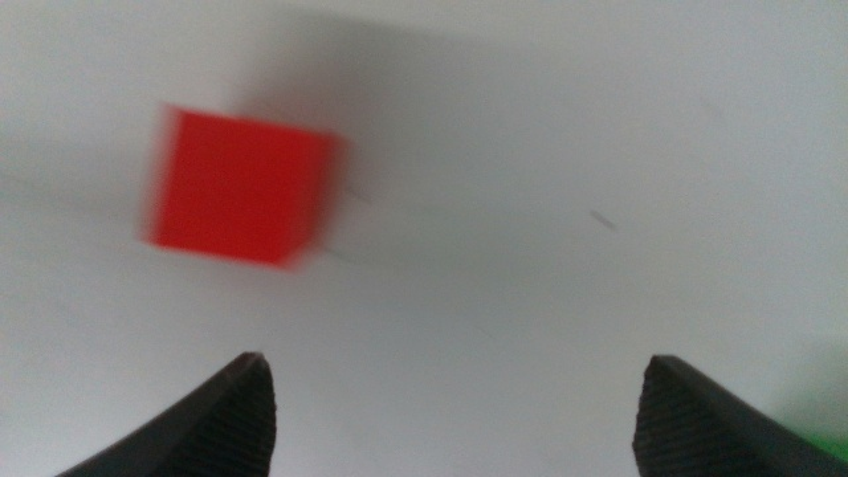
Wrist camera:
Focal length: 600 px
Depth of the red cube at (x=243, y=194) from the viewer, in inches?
Close to 7.6 inches.
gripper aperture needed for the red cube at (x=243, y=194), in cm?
Close to 4.4 centimetres.
